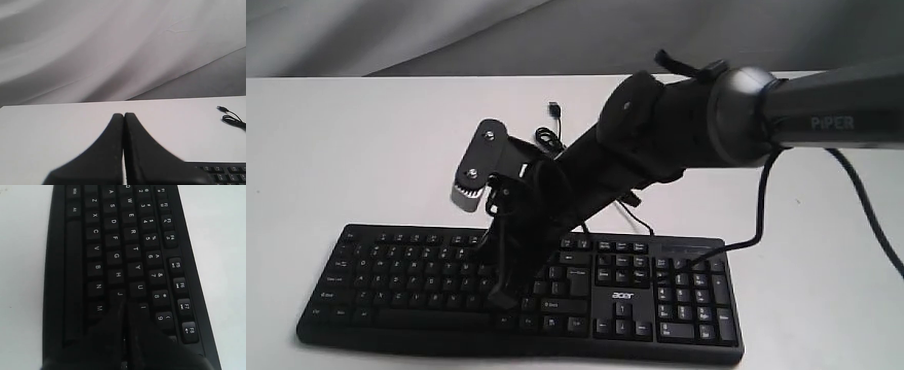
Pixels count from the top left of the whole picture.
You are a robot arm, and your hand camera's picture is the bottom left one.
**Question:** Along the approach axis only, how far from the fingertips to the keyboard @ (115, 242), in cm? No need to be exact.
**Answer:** The keyboard @ (115, 242) is 8 centimeters ahead.

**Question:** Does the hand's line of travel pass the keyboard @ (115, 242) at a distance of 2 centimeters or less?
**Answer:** no

